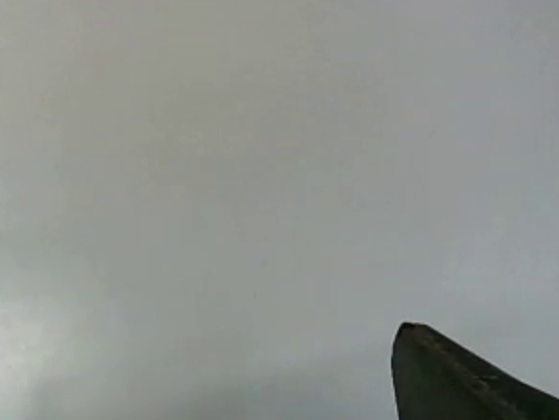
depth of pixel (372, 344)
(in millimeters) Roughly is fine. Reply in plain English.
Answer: I'd estimate 298 mm.
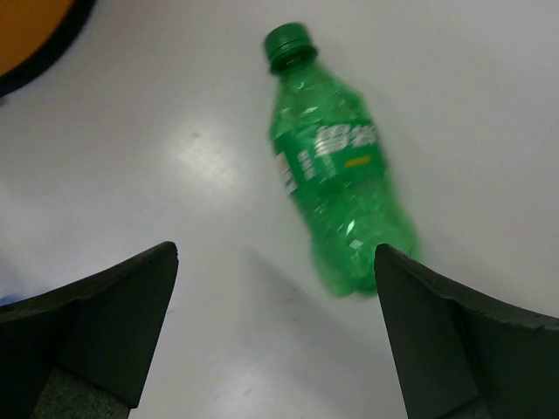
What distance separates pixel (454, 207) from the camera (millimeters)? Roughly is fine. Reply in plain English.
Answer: It's 230 mm away.
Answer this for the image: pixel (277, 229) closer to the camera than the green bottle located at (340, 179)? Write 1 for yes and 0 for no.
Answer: 0
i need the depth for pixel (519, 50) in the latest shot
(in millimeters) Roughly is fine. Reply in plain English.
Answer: About 230 mm.
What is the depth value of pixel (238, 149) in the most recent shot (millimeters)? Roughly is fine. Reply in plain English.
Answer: About 238 mm.
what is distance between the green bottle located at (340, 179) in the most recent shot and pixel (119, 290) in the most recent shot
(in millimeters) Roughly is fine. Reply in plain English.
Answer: That's roughly 132 mm.
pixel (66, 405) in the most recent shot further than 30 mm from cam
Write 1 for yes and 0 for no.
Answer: 1
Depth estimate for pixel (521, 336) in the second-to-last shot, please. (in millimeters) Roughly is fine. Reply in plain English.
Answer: 315 mm from the camera.
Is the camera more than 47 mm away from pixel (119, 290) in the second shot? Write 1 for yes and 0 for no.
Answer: 1
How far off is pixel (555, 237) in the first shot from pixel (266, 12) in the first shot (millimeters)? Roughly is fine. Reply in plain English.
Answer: Roughly 157 mm.
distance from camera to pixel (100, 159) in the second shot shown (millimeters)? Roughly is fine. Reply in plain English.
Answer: About 242 mm from the camera.
